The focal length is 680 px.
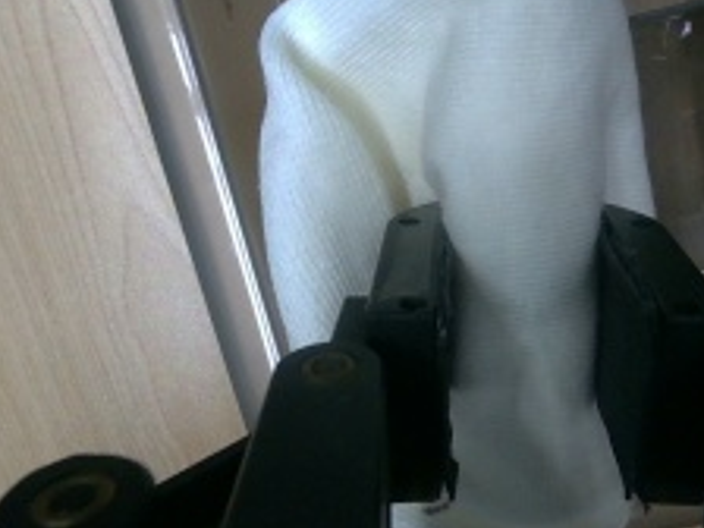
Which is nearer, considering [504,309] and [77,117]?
[504,309]

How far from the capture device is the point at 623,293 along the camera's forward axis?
0.08 m

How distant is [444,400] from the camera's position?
0.08 metres

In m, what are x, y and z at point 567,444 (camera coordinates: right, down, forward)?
(0.034, 0.029, 0.105)

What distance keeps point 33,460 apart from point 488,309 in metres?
0.17

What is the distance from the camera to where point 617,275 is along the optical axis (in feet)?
0.29

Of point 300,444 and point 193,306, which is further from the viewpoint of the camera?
point 193,306

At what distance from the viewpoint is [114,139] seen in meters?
0.18

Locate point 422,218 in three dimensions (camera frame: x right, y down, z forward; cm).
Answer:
(1.1, -0.7, 10.6)

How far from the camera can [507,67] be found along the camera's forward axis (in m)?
0.09

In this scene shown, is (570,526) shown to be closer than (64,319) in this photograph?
Yes

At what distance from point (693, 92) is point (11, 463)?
0.21 m

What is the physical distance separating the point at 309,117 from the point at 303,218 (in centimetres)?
1.6

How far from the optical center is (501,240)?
95 mm

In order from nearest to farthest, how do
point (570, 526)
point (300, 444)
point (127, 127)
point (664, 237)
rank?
point (300, 444) → point (664, 237) → point (570, 526) → point (127, 127)

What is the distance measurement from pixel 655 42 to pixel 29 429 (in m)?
0.20

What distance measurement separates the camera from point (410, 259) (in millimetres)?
91

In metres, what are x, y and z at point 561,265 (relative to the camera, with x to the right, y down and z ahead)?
(0.030, 0.000, 0.095)

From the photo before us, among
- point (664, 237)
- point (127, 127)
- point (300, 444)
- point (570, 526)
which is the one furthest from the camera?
point (127, 127)

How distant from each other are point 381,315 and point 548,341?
0.03 m

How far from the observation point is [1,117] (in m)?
0.19

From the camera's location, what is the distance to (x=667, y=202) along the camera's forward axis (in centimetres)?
17.1
